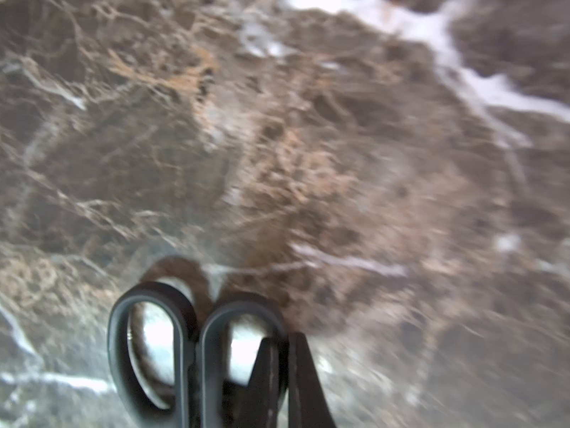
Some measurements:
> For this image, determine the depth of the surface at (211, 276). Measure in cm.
The camera is 9.7 centimetres from the surface at (211, 276).
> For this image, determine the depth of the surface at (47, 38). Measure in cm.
The camera is 8.0 centimetres from the surface at (47, 38).
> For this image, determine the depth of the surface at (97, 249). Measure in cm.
The camera is 9.4 centimetres from the surface at (97, 249).
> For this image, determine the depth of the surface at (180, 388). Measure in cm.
The camera is 9.0 centimetres from the surface at (180, 388).
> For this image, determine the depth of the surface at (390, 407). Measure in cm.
The camera is 11.2 centimetres from the surface at (390, 407).
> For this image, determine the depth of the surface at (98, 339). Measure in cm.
The camera is 10.0 centimetres from the surface at (98, 339).
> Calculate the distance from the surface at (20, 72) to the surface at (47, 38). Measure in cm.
roughly 1.5 centimetres
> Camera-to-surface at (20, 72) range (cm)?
Estimated at 8.2 centimetres.
